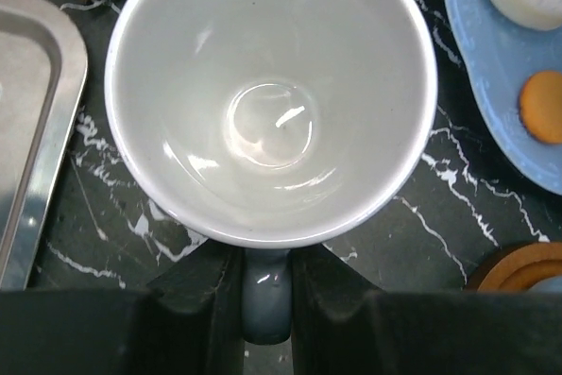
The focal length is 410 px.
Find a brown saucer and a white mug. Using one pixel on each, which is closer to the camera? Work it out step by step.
Brown saucer: pixel (521, 264), depth: about 22.0 cm
White mug: pixel (271, 81), depth: about 12.7 cm
Compare the depths: 12.7 < 22.0
Closer: white mug
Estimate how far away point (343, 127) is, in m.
0.12
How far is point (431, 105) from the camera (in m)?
0.08
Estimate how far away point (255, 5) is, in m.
0.11
